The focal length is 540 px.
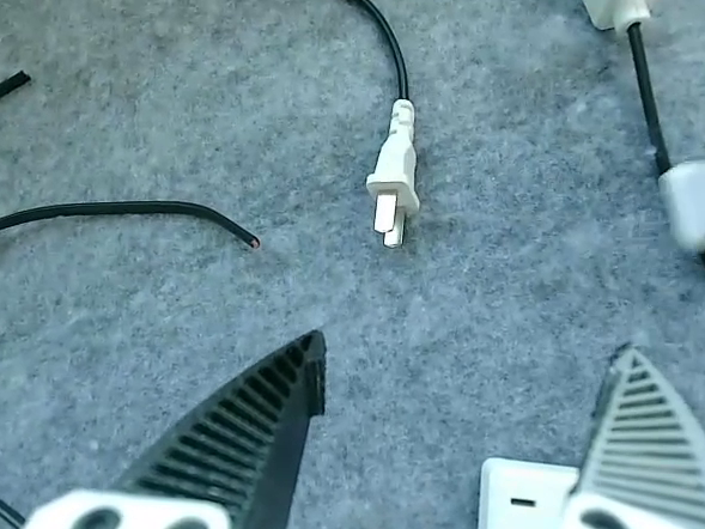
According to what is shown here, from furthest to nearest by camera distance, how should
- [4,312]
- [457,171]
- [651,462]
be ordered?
[4,312], [457,171], [651,462]

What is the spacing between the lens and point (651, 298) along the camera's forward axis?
0.168 metres

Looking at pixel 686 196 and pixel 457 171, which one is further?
pixel 457 171

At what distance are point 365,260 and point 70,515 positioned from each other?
0.132m

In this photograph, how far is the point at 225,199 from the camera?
211 mm

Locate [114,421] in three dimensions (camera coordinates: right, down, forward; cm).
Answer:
(-8.7, 5.8, 19.8)

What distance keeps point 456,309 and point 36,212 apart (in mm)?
173

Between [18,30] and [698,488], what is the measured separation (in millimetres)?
315

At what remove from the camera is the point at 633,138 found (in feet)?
0.594

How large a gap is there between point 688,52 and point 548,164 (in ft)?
0.199

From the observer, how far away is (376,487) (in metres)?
0.172

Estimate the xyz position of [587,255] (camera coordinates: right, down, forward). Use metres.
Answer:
(0.076, -0.003, 0.175)

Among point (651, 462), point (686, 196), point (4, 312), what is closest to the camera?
point (651, 462)

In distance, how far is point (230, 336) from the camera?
0.643ft

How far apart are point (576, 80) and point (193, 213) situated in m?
0.148

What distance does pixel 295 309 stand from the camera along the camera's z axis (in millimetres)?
193

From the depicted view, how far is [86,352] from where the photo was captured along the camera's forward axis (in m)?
0.208

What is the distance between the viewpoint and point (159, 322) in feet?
0.670

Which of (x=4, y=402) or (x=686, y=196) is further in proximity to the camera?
(x=4, y=402)

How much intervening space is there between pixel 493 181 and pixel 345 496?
116mm

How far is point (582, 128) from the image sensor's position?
7.31 inches

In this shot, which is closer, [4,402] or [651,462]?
[651,462]

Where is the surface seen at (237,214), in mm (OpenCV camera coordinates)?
(-44, -19, 208)
